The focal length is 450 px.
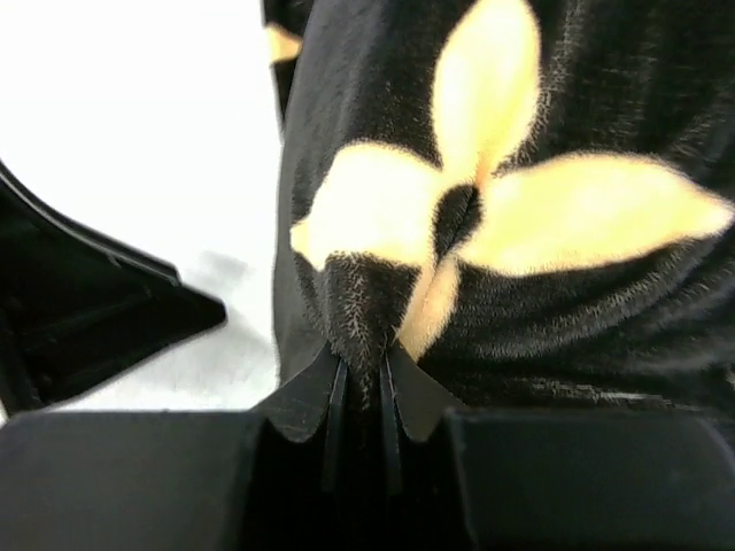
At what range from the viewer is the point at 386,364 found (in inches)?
4.23

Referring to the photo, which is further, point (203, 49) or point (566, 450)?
point (203, 49)

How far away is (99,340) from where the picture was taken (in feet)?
0.61

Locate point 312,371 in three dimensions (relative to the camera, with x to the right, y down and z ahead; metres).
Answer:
(-0.012, 0.022, 0.102)

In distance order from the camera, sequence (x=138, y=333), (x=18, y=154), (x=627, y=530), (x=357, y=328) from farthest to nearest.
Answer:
1. (x=18, y=154)
2. (x=138, y=333)
3. (x=357, y=328)
4. (x=627, y=530)

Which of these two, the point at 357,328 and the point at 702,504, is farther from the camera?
the point at 357,328

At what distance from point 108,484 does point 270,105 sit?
45.3 centimetres

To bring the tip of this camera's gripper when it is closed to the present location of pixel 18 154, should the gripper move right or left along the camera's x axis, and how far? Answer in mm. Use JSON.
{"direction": "left", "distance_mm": 326}

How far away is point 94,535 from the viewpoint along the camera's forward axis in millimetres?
28

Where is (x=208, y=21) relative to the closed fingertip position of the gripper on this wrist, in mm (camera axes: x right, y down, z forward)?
(-156, -276, 306)

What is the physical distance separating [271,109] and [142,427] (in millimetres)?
447

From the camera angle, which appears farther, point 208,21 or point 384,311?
point 208,21

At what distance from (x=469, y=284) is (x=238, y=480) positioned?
0.473 ft

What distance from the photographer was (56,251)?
0.17 m

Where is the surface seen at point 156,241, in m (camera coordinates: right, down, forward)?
(-0.186, -0.029, 0.402)

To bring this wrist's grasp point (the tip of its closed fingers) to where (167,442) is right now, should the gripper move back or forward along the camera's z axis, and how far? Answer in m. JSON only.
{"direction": "back", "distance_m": 0.117}

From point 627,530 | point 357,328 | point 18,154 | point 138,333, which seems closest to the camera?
point 627,530

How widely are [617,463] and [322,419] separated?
52 millimetres

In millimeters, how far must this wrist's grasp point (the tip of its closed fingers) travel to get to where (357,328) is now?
30

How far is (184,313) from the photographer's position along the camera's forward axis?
0.679 feet

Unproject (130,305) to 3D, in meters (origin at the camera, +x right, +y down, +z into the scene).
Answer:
(-0.100, 0.014, 0.192)

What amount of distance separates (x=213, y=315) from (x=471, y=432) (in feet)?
0.66

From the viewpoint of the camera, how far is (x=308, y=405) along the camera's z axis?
0.08 metres

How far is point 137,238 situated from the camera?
0.40 meters

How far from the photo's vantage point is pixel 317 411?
3.09 inches

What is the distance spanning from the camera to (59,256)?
6.74 inches

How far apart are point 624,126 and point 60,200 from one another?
44.9cm
